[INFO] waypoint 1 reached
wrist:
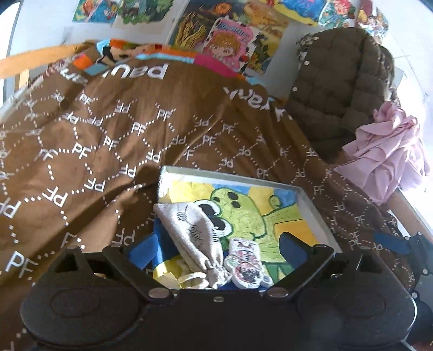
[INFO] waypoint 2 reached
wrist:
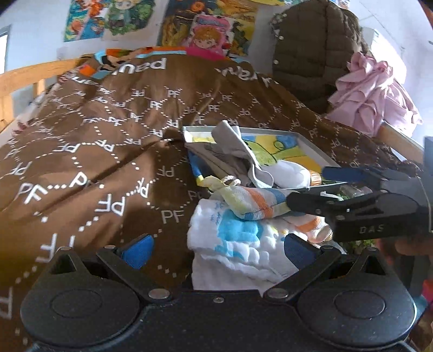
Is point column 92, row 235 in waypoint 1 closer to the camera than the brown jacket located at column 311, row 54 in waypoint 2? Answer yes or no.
yes

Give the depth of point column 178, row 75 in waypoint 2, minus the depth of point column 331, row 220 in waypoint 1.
10.8 centimeters

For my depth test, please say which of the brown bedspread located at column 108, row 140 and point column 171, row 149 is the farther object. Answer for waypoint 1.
point column 171, row 149

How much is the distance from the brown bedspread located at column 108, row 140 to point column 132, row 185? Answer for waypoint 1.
about 11.2 centimeters

